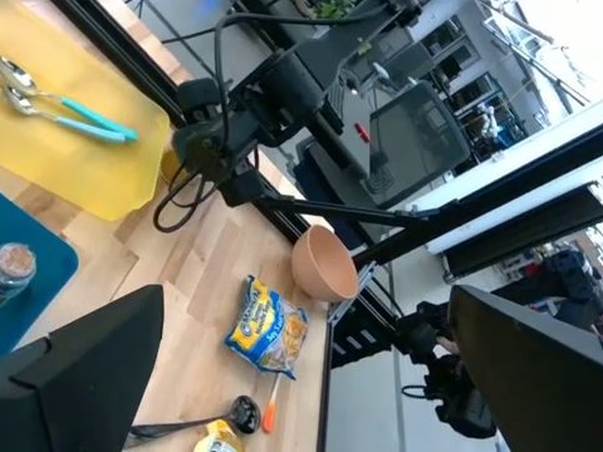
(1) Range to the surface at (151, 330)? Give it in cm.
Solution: 9.5 cm
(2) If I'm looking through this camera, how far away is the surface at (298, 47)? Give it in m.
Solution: 0.442 m
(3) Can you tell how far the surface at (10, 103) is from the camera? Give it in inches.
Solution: 17.3 in
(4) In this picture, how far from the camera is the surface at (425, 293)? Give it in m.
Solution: 3.810 m
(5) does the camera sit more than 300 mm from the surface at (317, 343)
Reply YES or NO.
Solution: YES
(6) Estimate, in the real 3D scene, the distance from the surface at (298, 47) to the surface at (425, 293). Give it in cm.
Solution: 364.3 cm
